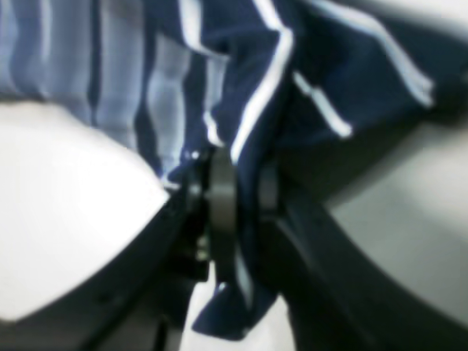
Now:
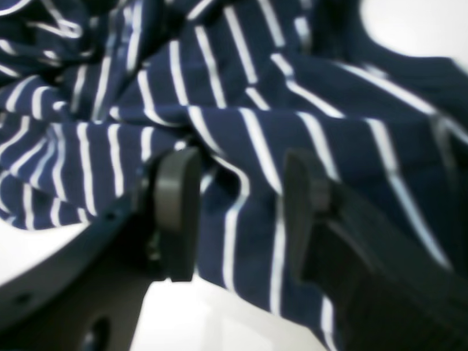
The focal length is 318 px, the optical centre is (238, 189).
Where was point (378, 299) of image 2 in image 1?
on the gripper
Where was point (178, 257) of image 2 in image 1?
on the gripper
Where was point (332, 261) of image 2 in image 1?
on the gripper
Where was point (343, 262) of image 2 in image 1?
on the gripper
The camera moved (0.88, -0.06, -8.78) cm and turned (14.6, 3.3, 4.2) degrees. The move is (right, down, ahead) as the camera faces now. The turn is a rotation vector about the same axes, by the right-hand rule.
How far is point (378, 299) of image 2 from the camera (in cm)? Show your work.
Same point in image 1: it moves with the camera, so can't triangulate
Estimated depth ≈ 6.5 cm
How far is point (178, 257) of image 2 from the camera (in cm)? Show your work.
Same point in image 1: it moves with the camera, so can't triangulate
Estimated depth ≈ 9.5 cm
